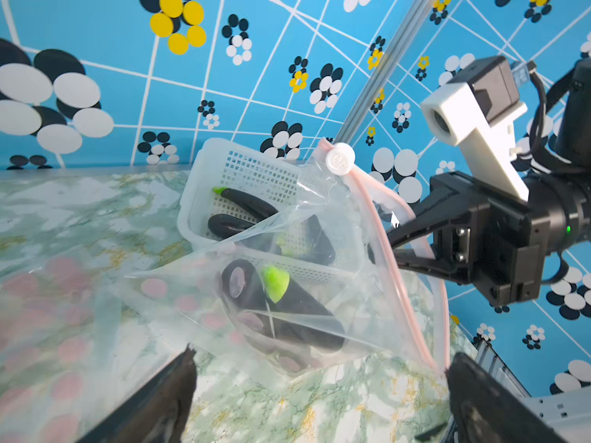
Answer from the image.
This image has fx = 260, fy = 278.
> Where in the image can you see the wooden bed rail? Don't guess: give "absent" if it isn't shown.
absent
